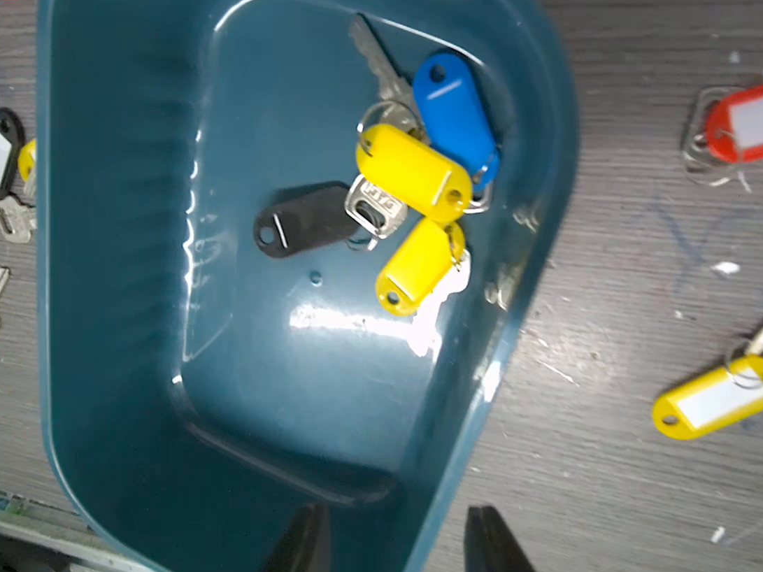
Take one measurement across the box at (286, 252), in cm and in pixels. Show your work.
Physical size ≈ 15.6 cm
Edges: (38, 167), (519, 332)
Apparent size = √((519 - 38)² + (332 - 167)²) = 509 px
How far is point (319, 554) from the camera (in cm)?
8.6
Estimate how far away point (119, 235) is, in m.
0.183
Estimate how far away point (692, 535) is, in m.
0.209
